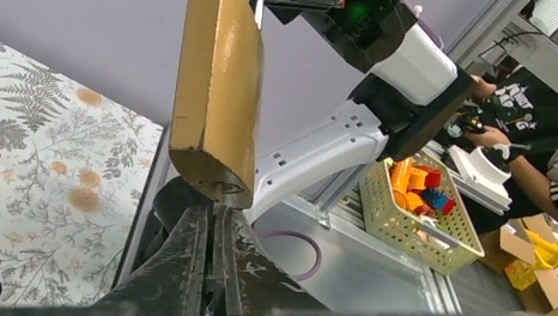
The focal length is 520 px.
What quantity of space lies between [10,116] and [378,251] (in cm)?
62.8

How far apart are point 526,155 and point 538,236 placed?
7.249 ft

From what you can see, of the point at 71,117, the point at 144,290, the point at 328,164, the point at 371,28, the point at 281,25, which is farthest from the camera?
the point at 281,25

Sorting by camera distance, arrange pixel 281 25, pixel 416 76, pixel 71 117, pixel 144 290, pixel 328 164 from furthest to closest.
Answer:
pixel 281 25 → pixel 71 117 → pixel 328 164 → pixel 416 76 → pixel 144 290

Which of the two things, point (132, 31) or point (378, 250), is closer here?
point (132, 31)

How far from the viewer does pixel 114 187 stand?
0.648m

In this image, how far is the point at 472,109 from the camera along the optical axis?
58.80 inches

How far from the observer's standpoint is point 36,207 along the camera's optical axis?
1.804 feet

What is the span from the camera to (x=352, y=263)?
2.762 ft

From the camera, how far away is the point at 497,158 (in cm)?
142.2

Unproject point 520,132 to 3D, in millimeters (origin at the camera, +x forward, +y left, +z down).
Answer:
(1483, -656, -71)

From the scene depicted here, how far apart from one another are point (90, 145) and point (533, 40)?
78.3 centimetres

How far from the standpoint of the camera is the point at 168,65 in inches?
30.79

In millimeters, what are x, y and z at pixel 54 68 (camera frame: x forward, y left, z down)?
(780, 356, -141)

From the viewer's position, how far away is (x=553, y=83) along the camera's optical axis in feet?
3.294

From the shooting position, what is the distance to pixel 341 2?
229 millimetres

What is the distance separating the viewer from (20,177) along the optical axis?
56.7 cm

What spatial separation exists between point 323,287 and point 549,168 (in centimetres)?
99.9

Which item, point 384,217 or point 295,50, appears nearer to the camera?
point 295,50

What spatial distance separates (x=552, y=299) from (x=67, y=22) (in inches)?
117.31

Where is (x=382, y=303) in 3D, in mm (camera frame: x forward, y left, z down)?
(808, -156, 223)

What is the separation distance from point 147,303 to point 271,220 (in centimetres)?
72.0

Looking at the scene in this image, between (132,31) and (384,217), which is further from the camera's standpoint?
(384,217)
